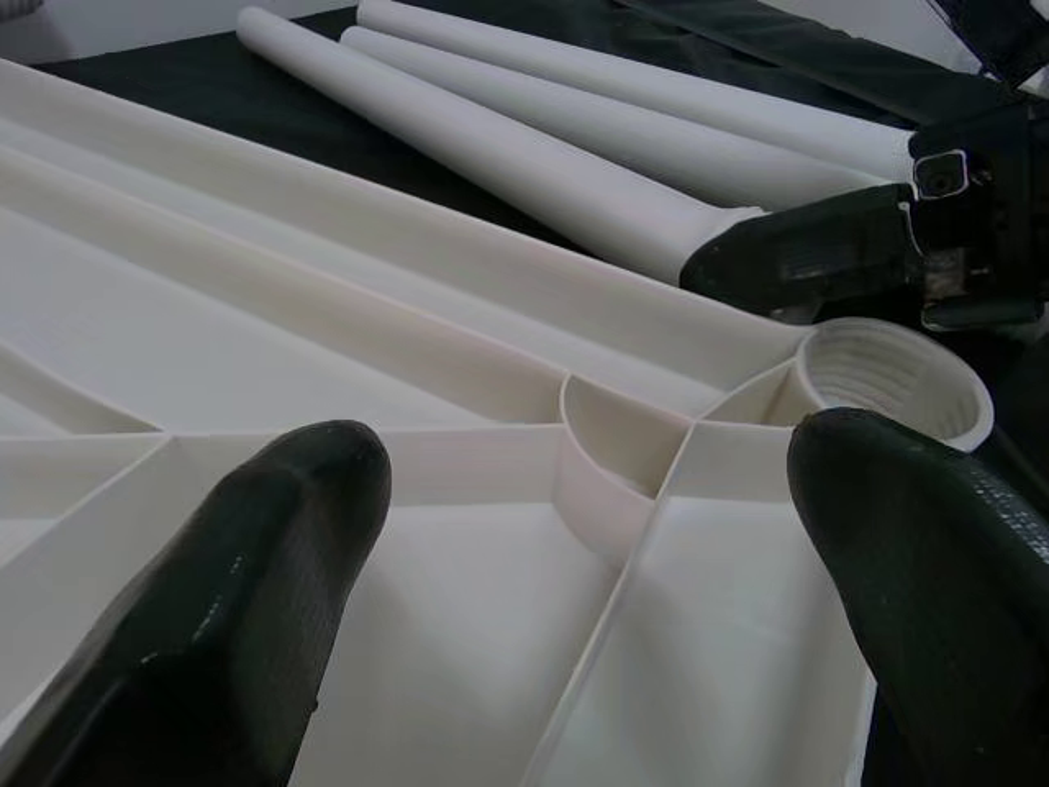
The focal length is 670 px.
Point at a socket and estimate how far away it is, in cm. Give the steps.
Location: (892, 373)
Opposite edges: (792, 367), (987, 393)
Apparent span = √((987 − 792)² + (393 − 367)²) = 197 px
Actual span ≈ 5.6 cm
Depth = focal length × actual span / apparent span = 670 × 5.6 / 197 = 19.0 cm
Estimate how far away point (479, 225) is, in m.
0.227
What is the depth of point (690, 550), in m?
0.159
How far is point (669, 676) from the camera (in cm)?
13.8
